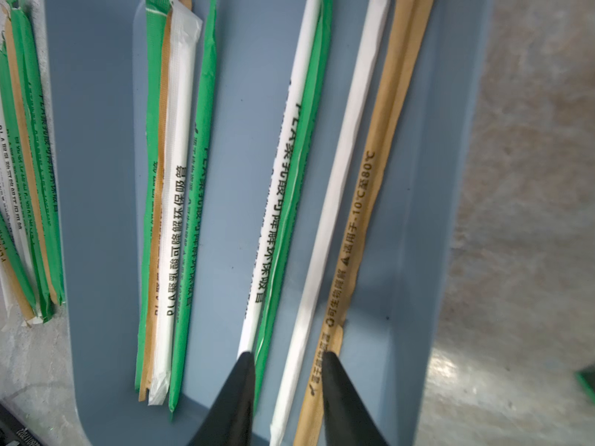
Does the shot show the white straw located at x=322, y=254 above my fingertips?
Yes.

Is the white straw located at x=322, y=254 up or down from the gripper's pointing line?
Up.

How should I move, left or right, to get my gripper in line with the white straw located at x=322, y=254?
Right.

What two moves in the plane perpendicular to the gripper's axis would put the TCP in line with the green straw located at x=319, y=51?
Right 1.0 cm, up 10.1 cm.

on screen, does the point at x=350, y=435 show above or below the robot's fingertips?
Below.

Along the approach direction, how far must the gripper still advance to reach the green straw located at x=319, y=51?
6.0 cm.

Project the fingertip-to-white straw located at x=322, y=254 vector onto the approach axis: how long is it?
3.3 cm.

